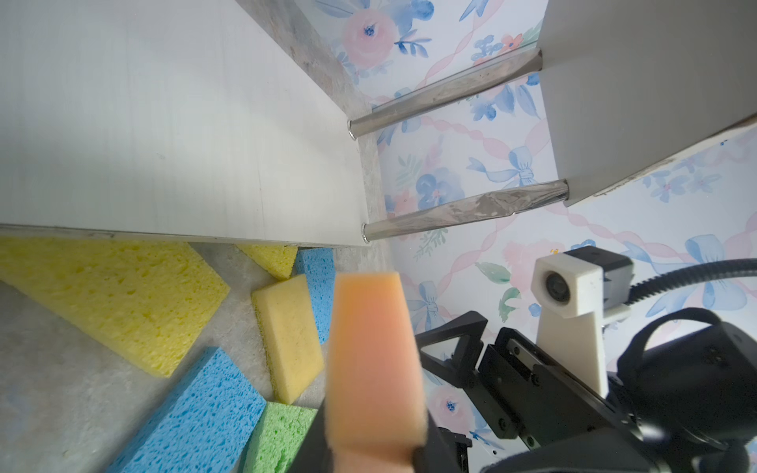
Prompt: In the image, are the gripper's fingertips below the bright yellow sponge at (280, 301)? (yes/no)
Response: Yes

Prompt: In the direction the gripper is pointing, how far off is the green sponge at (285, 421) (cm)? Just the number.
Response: 9.8

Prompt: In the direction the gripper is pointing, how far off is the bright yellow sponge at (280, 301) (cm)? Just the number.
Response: 16.4

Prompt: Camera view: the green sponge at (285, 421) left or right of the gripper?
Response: left

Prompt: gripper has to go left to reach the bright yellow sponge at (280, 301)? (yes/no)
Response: Yes

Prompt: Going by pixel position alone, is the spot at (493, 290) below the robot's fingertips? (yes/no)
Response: No

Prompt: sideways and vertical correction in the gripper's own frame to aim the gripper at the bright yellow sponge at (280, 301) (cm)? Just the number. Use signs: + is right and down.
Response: [-9.9, 9.4]

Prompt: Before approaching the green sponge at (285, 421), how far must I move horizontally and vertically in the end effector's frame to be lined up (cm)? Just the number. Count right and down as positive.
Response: [-8.8, 18.2]

